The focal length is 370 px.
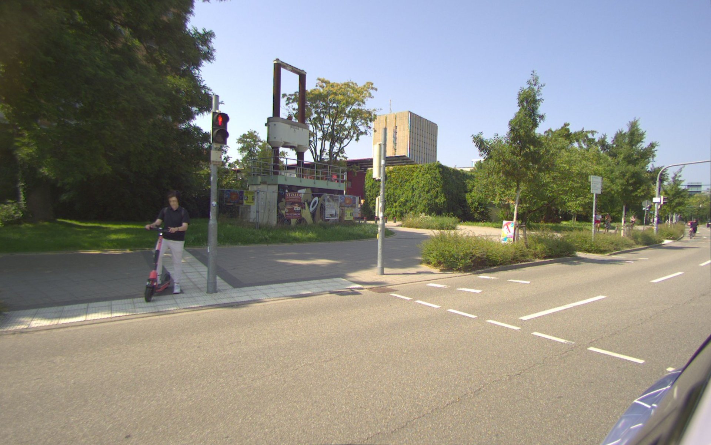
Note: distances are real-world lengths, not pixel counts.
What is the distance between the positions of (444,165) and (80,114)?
32.4m

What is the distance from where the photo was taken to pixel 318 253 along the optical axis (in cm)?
1171

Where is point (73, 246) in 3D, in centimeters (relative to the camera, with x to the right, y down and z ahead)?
(-795, 78, 1056)

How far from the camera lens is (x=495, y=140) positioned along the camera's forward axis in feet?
42.3

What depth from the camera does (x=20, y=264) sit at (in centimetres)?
826

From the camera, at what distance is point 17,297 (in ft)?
19.5

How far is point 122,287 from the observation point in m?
6.82

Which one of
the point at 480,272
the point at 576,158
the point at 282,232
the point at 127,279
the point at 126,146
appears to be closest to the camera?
the point at 127,279

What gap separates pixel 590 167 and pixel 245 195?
25.5m

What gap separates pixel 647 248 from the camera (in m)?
18.8

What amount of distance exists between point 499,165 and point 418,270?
599 cm

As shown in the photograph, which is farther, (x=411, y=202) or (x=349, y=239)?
(x=411, y=202)

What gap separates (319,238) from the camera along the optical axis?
15.2m

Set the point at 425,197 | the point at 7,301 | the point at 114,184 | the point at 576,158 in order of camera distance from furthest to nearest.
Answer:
the point at 425,197
the point at 576,158
the point at 114,184
the point at 7,301

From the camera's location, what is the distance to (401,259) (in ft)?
37.2

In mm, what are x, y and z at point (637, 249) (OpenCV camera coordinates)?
(14135, 1474, 18151)

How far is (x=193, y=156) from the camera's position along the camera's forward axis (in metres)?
15.5

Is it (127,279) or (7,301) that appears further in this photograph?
(127,279)

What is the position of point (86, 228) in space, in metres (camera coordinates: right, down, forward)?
(-10.57, 0.38, 14.72)

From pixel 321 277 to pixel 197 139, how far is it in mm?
10364

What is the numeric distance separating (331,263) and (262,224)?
7172 mm

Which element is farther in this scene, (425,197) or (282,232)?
(425,197)

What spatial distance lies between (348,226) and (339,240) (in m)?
3.74
